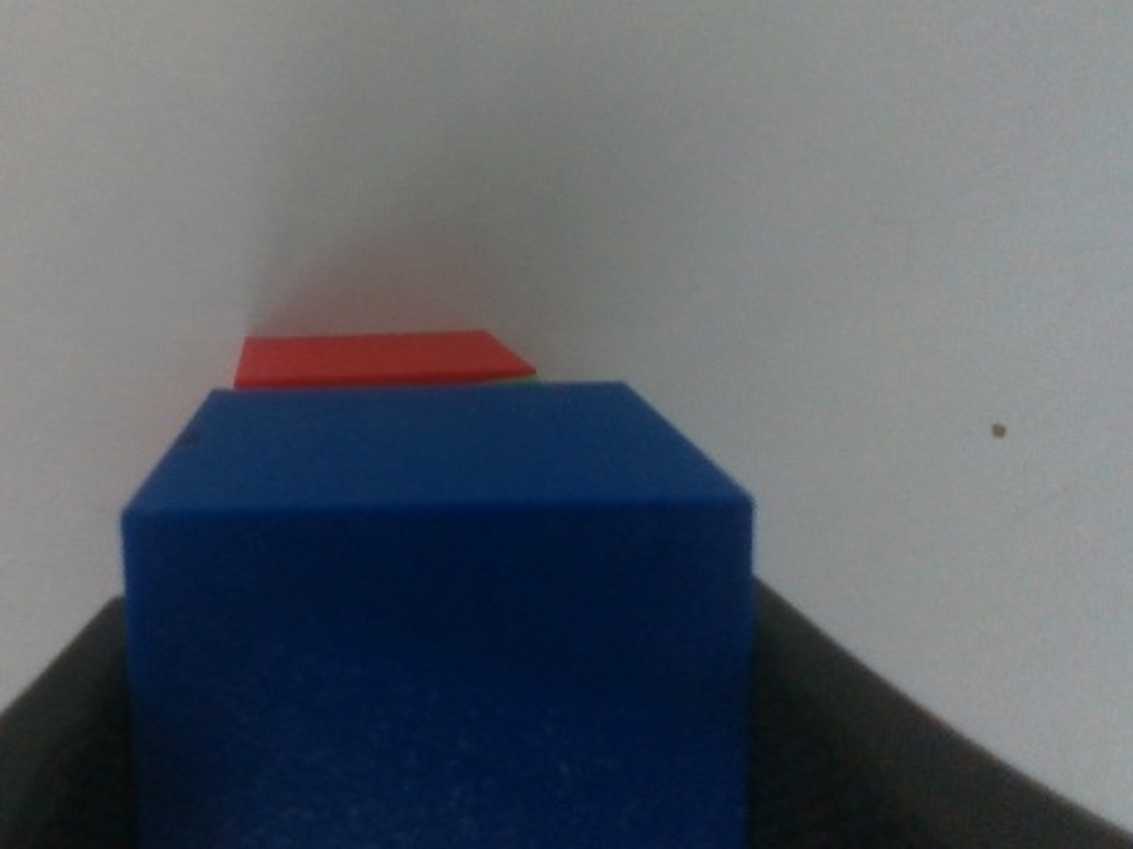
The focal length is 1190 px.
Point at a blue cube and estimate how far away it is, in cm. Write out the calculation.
Location: (440, 563)
Edge pixels: (130, 616), (750, 616)
Size in the image = 750 − 130 = 620 px
Actual size ≈ 5.2 cm
Depth = focal length × actual size ÷ size in the image = 1190 × 5.2 ÷ 620 = 10.0 cm
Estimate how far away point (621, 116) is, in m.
0.230
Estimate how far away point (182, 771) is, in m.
0.093
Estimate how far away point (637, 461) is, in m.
0.105
